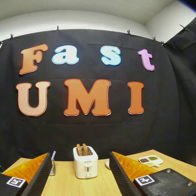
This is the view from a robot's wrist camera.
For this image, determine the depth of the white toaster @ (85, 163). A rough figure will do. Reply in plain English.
Looking through the camera, the white toaster @ (85, 163) is about 42 cm away.
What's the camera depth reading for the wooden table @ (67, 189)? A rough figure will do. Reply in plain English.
Along the camera's viewing axis, the wooden table @ (67, 189) is 31 cm out.
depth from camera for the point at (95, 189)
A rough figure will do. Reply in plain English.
The point at (95, 189) has a depth from the camera of 33 cm.
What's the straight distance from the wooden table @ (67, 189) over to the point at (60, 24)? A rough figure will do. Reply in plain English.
The point at (60, 24) lies at a distance from the wooden table @ (67, 189) of about 149 cm.
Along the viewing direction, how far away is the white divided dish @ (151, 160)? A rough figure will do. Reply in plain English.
Along the camera's viewing axis, the white divided dish @ (151, 160) is 57 cm out.
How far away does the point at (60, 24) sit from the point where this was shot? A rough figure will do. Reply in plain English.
The distance between the camera and the point at (60, 24) comes out to 91 cm.
